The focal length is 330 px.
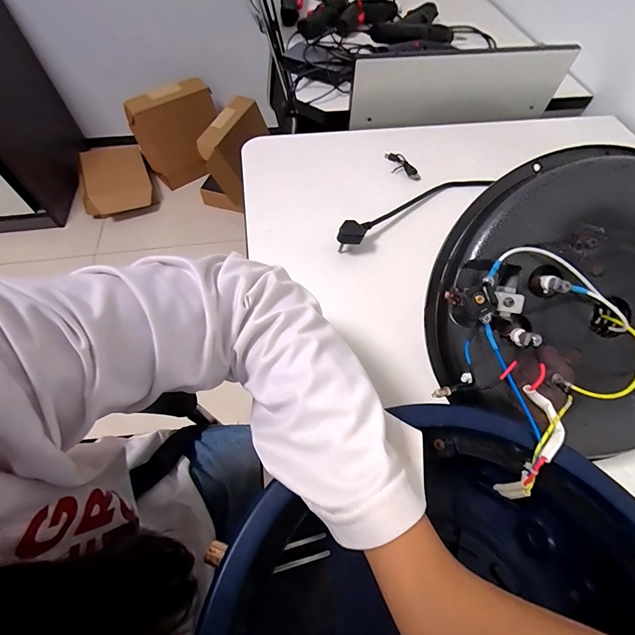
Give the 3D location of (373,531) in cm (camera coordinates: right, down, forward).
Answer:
(2.6, 9.9, 15.2)

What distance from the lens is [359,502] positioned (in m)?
0.16

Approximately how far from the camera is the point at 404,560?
0.477ft

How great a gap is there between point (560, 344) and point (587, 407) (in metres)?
0.06

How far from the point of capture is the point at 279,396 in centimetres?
20.1

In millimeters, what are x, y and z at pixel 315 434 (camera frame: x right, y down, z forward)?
(-1, 64, 182)

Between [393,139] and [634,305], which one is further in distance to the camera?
[393,139]

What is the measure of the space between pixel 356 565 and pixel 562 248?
28.7 cm

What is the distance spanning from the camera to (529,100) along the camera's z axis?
0.63 meters

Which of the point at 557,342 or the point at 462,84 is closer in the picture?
the point at 557,342

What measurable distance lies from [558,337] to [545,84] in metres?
0.60

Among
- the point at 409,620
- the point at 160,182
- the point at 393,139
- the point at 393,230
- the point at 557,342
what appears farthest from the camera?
the point at 160,182

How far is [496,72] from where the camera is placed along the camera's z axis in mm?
572

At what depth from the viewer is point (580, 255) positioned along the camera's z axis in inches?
9.75

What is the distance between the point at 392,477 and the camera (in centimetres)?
16.3

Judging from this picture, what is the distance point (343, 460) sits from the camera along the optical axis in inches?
6.74

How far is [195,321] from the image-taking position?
20.1cm

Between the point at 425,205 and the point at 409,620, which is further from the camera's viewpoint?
the point at 425,205

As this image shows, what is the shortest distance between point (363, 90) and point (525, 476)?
611 mm

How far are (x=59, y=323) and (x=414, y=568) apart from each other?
0.19 metres

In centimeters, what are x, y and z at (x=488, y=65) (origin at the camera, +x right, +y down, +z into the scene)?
(29.1, -43.0, 56.3)

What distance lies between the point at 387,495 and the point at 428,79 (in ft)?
2.19

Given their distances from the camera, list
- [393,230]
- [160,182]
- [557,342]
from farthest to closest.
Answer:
[160,182]
[393,230]
[557,342]
